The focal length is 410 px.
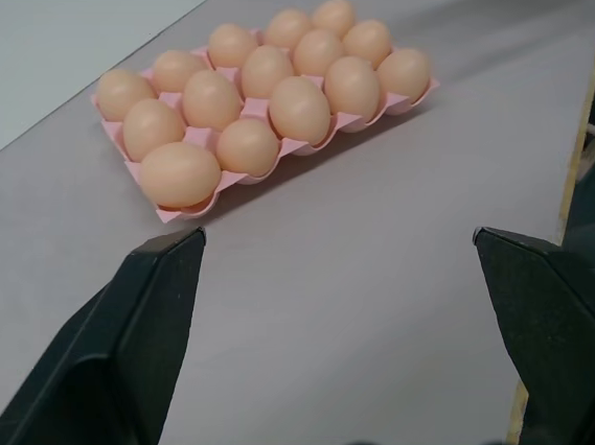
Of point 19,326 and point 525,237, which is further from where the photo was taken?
point 19,326

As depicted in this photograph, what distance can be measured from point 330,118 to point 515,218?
137 mm

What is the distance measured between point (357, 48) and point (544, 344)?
285 millimetres

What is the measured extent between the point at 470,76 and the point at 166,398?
35.8 cm

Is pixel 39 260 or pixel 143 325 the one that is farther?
pixel 39 260

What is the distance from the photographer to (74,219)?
0.26 meters

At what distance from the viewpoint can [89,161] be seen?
0.959 feet

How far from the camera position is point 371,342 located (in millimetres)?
212

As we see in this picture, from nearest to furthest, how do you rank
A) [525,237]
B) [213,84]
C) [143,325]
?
[143,325] → [525,237] → [213,84]

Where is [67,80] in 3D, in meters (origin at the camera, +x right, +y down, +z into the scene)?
(-0.195, -0.121, 0.347)

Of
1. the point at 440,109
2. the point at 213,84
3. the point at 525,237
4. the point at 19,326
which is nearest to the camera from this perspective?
the point at 525,237

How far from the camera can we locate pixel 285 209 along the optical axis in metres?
0.27

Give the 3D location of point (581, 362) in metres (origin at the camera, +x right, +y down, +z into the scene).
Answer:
(0.046, 0.023, 0.065)

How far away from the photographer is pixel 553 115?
323 millimetres

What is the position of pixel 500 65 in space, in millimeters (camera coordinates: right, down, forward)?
(180, -140, 359)

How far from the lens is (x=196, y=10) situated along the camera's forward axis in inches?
16.29

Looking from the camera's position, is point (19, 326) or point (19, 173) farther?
point (19, 173)

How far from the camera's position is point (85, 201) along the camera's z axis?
270 mm

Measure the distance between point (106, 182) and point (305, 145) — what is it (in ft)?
0.45

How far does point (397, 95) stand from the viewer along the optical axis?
29.4cm

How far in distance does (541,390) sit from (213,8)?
442 mm

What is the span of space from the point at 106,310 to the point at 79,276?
0.20m

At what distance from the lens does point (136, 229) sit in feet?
0.84
